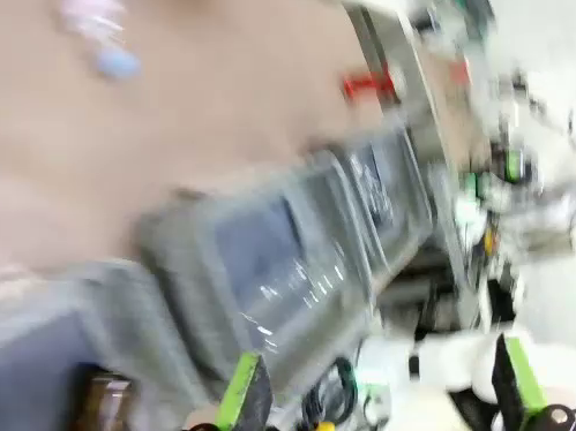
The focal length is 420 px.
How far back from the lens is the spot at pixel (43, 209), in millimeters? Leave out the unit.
335
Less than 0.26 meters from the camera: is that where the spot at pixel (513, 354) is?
Yes.
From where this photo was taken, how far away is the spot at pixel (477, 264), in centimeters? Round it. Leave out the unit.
191
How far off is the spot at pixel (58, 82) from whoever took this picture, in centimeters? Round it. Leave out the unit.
36
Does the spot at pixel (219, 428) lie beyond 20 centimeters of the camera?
No.
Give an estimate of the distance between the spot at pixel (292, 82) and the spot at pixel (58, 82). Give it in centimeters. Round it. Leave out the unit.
42
